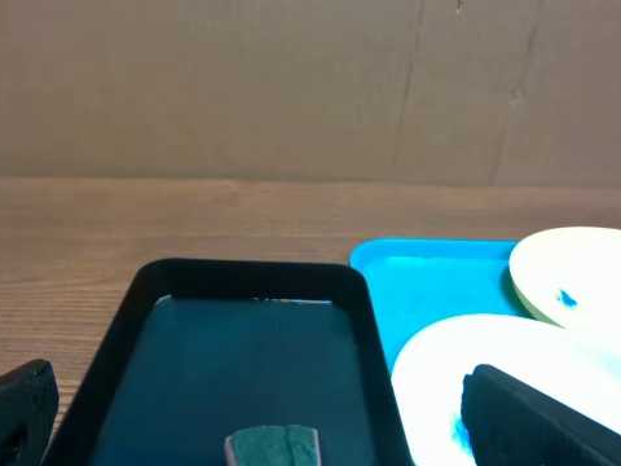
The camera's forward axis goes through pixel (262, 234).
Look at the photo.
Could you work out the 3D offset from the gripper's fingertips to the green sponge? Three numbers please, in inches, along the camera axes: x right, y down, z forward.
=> (0.1, 3.2, 5.2)
